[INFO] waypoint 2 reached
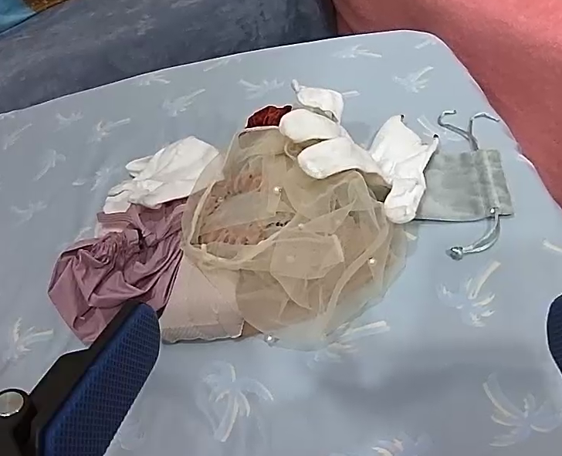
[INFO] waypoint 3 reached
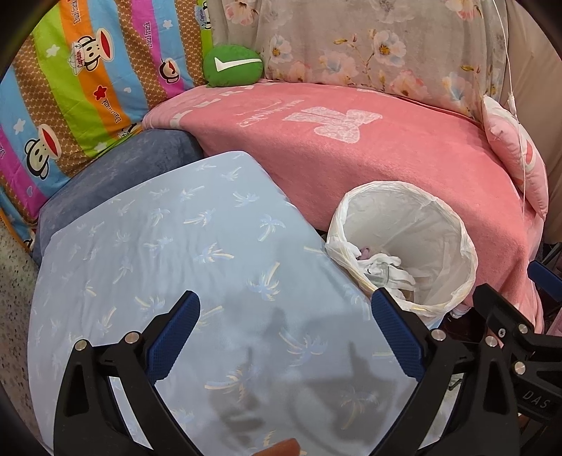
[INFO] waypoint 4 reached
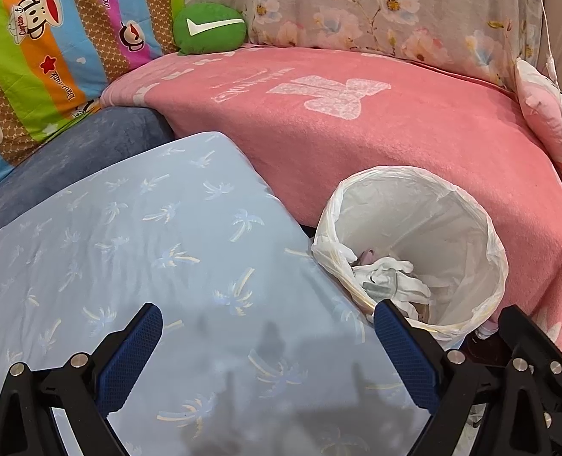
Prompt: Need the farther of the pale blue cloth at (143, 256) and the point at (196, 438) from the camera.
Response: the pale blue cloth at (143, 256)

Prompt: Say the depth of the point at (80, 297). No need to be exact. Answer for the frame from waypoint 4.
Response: 246 mm

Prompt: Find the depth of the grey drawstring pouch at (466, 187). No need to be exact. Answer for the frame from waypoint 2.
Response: 351 mm

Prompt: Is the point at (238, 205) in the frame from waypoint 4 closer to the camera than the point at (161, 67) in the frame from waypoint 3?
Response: yep

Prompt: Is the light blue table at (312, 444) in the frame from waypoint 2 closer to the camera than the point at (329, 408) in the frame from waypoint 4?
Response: nope

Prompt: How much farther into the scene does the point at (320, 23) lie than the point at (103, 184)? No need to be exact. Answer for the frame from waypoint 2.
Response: 390 mm

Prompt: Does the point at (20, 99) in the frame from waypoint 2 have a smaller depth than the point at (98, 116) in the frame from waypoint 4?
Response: yep

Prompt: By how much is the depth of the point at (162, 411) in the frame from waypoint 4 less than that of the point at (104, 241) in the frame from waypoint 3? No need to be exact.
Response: 148 mm

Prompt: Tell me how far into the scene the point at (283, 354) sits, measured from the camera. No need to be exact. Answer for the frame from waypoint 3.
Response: 197 mm

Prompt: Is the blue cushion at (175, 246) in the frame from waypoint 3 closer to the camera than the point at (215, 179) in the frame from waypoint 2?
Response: yep

